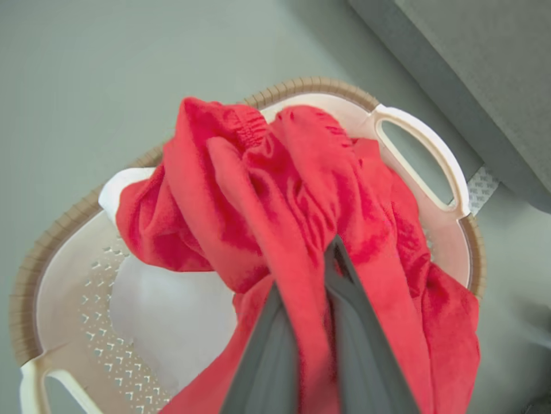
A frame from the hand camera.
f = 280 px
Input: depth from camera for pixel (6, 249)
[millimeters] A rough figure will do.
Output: I'd estimate 312 mm.
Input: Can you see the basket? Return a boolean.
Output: true
